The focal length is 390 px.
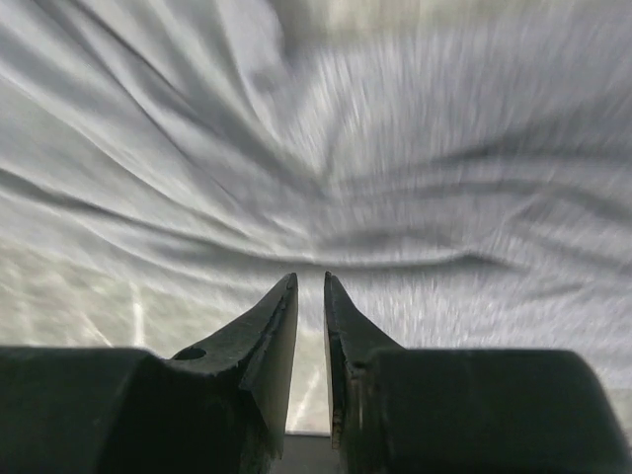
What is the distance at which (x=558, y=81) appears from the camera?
145 millimetres

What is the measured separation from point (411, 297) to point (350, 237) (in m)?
0.053

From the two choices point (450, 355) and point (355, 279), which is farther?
point (355, 279)

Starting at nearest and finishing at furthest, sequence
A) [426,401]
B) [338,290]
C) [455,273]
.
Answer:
[426,401] → [338,290] → [455,273]

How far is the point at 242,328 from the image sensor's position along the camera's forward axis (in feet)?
0.304

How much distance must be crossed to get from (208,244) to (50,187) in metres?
0.085

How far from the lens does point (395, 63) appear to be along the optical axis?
0.482ft

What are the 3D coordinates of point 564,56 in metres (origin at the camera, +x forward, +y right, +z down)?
(0.139, 0.087, -0.065)

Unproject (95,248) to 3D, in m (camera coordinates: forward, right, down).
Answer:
(0.221, -0.131, 0.008)

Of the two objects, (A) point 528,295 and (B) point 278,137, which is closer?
(B) point 278,137

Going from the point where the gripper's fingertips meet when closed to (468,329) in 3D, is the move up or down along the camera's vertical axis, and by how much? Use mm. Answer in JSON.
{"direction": "down", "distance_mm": 37}

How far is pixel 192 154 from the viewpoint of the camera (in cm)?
17.9

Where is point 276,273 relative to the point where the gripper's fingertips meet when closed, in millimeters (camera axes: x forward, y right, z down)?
(71, -22, 3)

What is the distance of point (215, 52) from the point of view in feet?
0.496

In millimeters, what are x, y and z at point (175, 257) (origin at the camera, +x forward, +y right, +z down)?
(218, -84, 12)

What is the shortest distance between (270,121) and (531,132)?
4.27 inches

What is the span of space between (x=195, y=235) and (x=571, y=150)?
0.182 meters

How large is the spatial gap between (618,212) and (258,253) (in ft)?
0.574

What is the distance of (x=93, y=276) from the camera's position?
235 millimetres

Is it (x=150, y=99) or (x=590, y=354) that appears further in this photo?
(x=590, y=354)

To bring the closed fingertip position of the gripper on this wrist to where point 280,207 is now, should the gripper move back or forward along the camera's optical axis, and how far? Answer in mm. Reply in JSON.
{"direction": "forward", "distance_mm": 43}

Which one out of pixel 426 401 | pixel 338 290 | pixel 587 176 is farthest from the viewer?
pixel 587 176

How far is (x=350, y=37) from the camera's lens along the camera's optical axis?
0.469 ft

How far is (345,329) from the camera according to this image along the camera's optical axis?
92mm

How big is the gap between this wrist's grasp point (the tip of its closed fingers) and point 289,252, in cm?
6.3

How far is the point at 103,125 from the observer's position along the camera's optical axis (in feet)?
0.570

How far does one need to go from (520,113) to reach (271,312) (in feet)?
0.412
